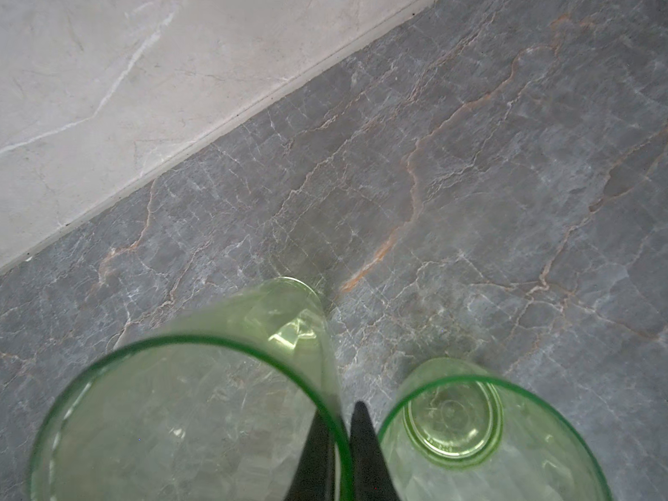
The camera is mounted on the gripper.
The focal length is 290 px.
Give me the range from the camera to the spot at pixel (226,21). -> approx. 209 millimetres
Give me the range from the camera to the spot at pixel (350,33). -> approx. 243 millimetres
Give me the range from the camera to the spot at pixel (74,77). -> approx. 205 millimetres
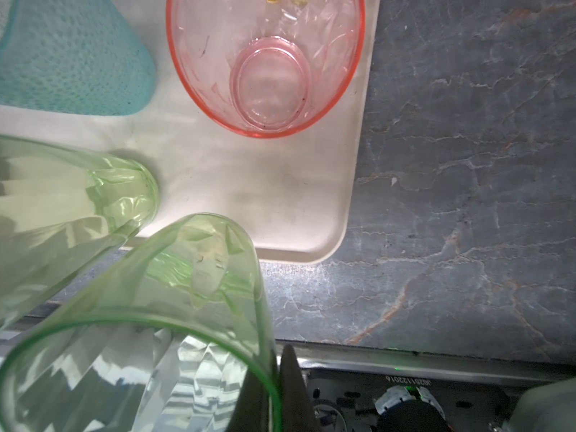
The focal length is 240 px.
Give me the range from the camera to the spot at pixel (71,37). -> approx. 99 millimetres
Give me the range from the camera to the spot at pixel (279,417). -> approx. 65 millimetres
Give me the range from the camera to the spot at pixel (546,376). -> approx. 251 millimetres
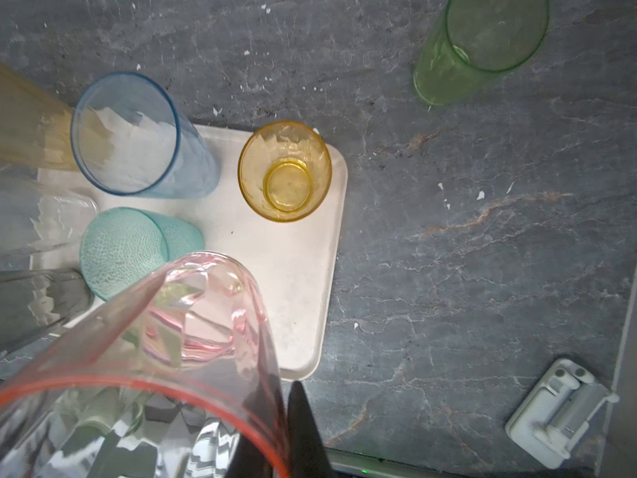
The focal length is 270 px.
Give me the range from the camera to the spot at pixel (557,128). -> approx. 350 millimetres
Give me the range from the camera to the spot at pixel (6,327). -> approx. 202 millimetres
Give me the range from the camera to the spot at pixel (377,351). -> approx. 345 millimetres
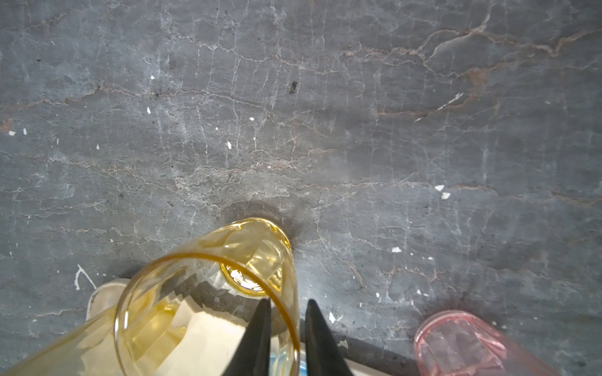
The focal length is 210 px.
Give me the range from the camera to the spot at pixel (217,118). -> approx. 167 millimetres
Give me the range from the camera to the spot at pixel (166,218). -> approx. 185 millimetres
Give me the range from the camera to the spot at pixel (530,64). -> approx. 139 millimetres
